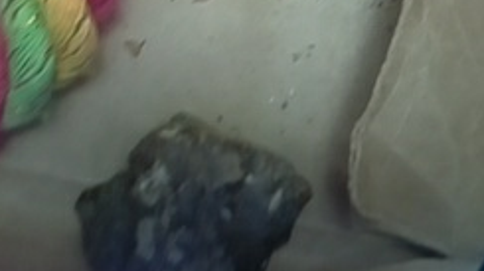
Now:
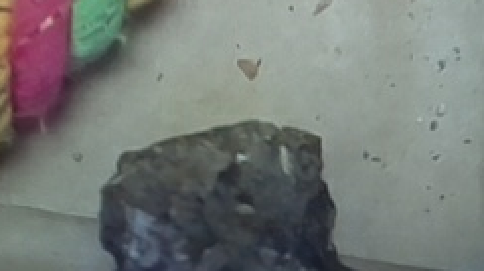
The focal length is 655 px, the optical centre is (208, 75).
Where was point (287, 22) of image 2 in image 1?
[170, 12]
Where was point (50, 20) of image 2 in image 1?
moved
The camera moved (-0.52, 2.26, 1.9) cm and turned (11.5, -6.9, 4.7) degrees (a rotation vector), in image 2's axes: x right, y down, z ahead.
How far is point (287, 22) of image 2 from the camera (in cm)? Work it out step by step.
Same point in image 1: (170, 12)
Lens distortion: small
Without the rotation = (170, 12) rotated by (-11.5, 6.9, -4.7) degrees = (250, 144)
Disparity in y = 144 - 22 = 122 px
Pixels from centre = 144 - 75 = 69 px
Depth = (focal length * move down - pixels from centre * move ahead) / disparity = (655 * 2.26 - 69 * 1.9) / 122 = (1480.3 - 131.1) / 122 = 1349.2 / 122 = 11.1 cm
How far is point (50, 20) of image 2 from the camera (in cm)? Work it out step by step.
Same point in image 1: it moved, so can't triangulate
Depth by eye: about 9.7 cm
